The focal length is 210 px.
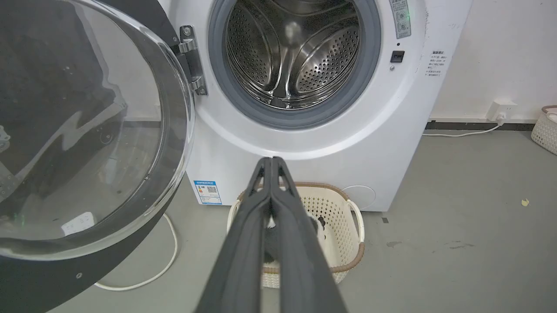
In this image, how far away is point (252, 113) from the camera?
0.51 meters

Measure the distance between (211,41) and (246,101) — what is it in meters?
0.14

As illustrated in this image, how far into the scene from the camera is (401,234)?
0.62 meters

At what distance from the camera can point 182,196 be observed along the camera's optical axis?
0.77 meters

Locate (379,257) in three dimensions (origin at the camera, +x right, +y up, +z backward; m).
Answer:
(0.278, -0.288, -0.568)

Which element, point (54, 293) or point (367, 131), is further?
point (367, 131)

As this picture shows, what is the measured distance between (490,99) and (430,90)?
2.822 ft

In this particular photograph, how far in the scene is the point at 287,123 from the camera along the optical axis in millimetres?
512

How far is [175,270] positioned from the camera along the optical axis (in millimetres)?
563

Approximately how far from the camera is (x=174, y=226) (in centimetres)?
67.2

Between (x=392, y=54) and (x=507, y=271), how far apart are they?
63.7cm

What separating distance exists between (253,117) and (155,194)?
27.2cm

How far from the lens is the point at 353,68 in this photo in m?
0.44

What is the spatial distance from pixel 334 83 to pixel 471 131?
0.99m

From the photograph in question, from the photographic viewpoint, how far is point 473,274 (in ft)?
1.69

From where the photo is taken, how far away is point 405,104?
435mm

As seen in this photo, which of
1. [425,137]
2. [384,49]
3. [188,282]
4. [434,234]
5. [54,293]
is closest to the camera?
[54,293]

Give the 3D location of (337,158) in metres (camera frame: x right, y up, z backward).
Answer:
(0.153, -0.016, -0.534)

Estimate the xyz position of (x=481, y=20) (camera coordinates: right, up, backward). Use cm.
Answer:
(78.0, 50.2, -75.1)

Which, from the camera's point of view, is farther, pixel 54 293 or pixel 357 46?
pixel 357 46

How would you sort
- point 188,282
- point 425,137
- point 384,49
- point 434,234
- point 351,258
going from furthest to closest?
point 425,137, point 434,234, point 188,282, point 351,258, point 384,49

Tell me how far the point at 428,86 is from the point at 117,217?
0.58 m

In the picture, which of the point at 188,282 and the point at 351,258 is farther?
the point at 188,282
